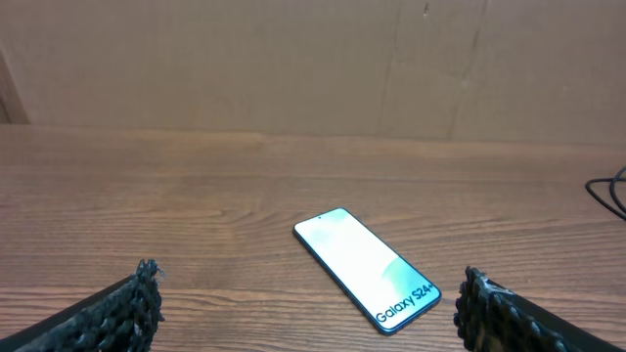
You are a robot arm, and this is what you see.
**Question:** hmm, the phone... left of my hand or right?
**Answer:** Right

**Question:** Distance the end effector must still advance to draw level with the phone?
**Answer:** 15.0 cm

